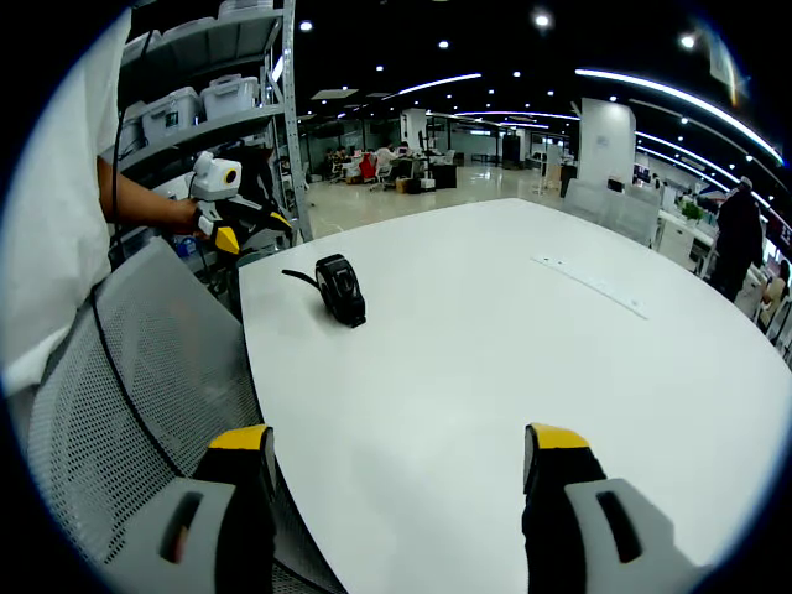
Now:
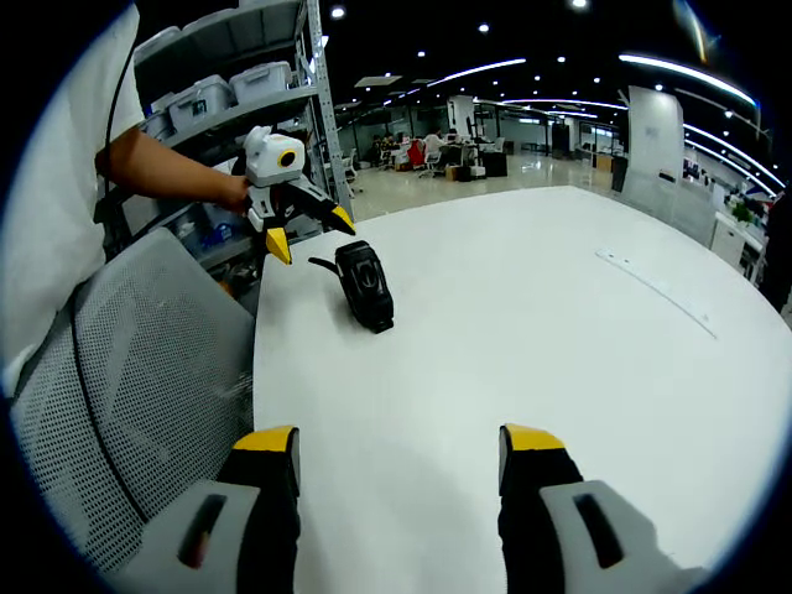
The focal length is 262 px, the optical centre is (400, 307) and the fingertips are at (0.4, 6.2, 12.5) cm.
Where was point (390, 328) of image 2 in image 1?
[363, 324]
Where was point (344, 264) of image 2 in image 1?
[325, 273]
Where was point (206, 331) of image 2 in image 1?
[201, 334]
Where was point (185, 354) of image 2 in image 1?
[186, 355]
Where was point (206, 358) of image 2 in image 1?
[205, 359]
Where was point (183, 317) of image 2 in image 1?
[182, 322]
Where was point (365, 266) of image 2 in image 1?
[343, 274]
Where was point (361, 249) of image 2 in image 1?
[339, 260]
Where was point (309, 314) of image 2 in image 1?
[290, 317]
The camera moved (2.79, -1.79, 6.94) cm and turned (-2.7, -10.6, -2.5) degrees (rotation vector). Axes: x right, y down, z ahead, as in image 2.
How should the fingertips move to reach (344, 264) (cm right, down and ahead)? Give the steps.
In image 1: (325, 273)
Lens distortion: small
With the camera's turn undone = (325, 273) rotated by (2.7, 10.6, 2.5) degrees = (377, 260)
Parallax in x = 377 - 344 = 33 px
Pixels from centre = 377 - 400 = -23 px
Depth = (focal length * move right - pixels from centre * move ahead) / parallax = (262 * 2.79 - (-23) * 6.94) / 33 = (730.98 - (-159.62)) / 33 = 890.6 / 33 = 27.0 cm
Right of the camera = (x - centre x) * depth / focal length = (344 - 400) * 27.0 / 262 = -5.8 cm
Down from the camera = (y - centre y) * depth / focal length = (264 - 307) * 27.0 / 262 = -4.4 cm
Offset = (right, down, depth) - fingertips = (-5.8, -4.4, 27.0) - (0.4, 6.2, 12.5) = (-6.2, -10.6, 14.5) cm
Would closing now pinch that exact spot? no
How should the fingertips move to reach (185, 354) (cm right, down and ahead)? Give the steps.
In image 1: (186, 355)
Lens distortion: too large to triangulate
Estimated depth ≈ 19.6 cm
Right of the camera ≈ -21.9 cm
Down from the camera ≈ 4.8 cm
Offset = (right, down, depth) - fingertips = (-21.9, 4.8, 19.6) - (0.4, 6.2, 12.5) = (-22.3, -1.4, 7.1) cm
Would closing now pinch that exact spot? no
